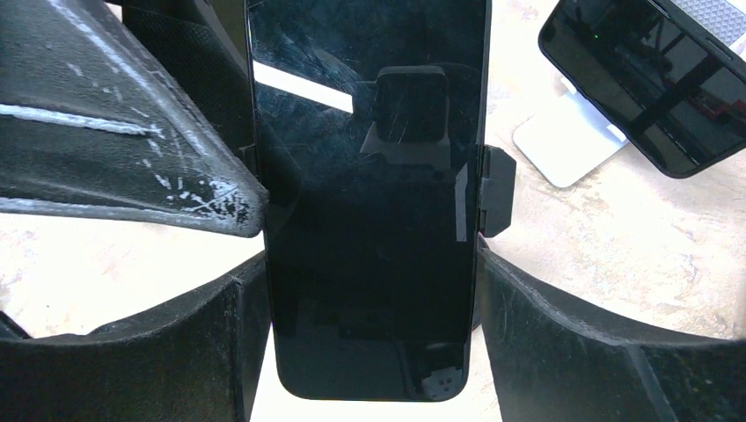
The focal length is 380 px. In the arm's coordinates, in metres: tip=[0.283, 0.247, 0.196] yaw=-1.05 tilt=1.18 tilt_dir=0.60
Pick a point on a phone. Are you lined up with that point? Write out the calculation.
Phone: at (374, 202)
Spot straight below the gripper: (376, 256)
Gap right in the picture ~ 0.007 m
Gap up in the picture ~ 0.011 m
Picture right, in the arm's axes = (cos(yaw), sin(yaw)) = (cos(-1.05), sin(-1.05)) = (0.498, -0.867)
Picture up, in the arm's axes = (-sin(yaw), cos(yaw)) = (0.867, 0.498)
Move = gap right * picture right + gap up * picture up = 0.007 * (0.498, -0.867) + 0.011 * (0.867, 0.498) = (0.013, -0.001) m
New position = tip + move = (0.283, 0.247) + (0.013, -0.001) = (0.296, 0.246) m
Distance to move = sqrt(0.013**2 + (-0.001)**2) = 0.013 m
Lined up (within 0.02 m)? 0.013 < 0.02, so yes
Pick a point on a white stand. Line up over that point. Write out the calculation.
White stand: at (563, 145)
Spot straight below the gripper: (376, 256)
Gap right in the picture ~ 0.126 m
Gap up in the picture ~ 0.121 m
Picture right, in the arm's axes = (cos(yaw), sin(yaw)) = (cos(-1.05), sin(-1.05)) = (0.498, -0.867)
Picture up, in the arm's axes = (-sin(yaw), cos(yaw)) = (0.867, 0.498)
Move = gap right * picture right + gap up * picture up = 0.126 * (0.498, -0.867) + 0.121 * (0.867, 0.498) = (0.168, -0.049) m
New position = tip + move = (0.283, 0.247) + (0.168, -0.049) = (0.451, 0.198) m
Distance to move = sqrt(0.168**2 + (-0.049)**2) = 0.175 m
Lined up before the move (within 0.02 m)? 0.175 >= 0.02, so no
